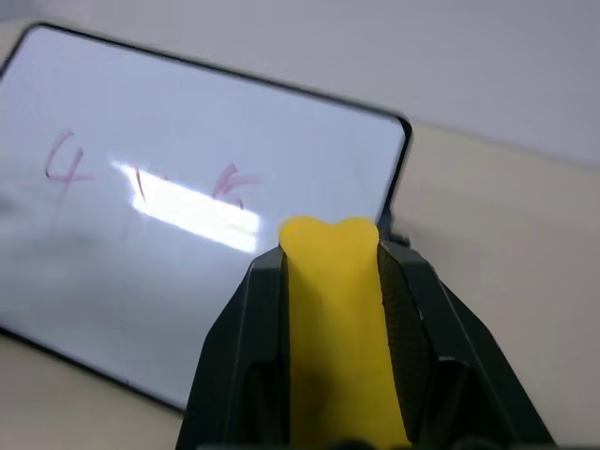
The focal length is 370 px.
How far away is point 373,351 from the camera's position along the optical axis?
0.082 m

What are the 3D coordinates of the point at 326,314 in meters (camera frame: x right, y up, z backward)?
(0.007, -0.021, -0.086)

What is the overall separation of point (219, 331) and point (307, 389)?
0.094 feet

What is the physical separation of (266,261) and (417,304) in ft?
0.118

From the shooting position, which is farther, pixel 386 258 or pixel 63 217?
pixel 63 217

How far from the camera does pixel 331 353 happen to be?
8.2cm

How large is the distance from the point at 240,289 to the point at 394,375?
0.123 ft

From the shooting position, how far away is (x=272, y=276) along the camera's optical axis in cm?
7.8

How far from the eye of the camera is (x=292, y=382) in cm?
8.2

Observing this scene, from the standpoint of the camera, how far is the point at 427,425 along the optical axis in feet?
0.211

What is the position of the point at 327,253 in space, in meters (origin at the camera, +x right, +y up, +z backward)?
(0.008, -0.007, -0.095)

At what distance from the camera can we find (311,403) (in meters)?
0.080

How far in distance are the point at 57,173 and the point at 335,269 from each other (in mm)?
216

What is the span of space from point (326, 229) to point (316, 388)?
4.0 cm

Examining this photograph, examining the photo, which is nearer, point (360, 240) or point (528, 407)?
point (528, 407)

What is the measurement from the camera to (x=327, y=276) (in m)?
0.091

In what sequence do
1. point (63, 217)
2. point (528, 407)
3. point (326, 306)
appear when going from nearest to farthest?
point (528, 407), point (326, 306), point (63, 217)

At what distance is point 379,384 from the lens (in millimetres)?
78

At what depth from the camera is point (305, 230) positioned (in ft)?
0.324

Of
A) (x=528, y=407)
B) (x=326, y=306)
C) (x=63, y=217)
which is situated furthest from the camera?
(x=63, y=217)

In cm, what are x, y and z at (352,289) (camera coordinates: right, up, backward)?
(1.4, -1.5, -8.9)

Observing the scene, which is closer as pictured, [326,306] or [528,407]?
[528,407]

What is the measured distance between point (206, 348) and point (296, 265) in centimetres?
3.5
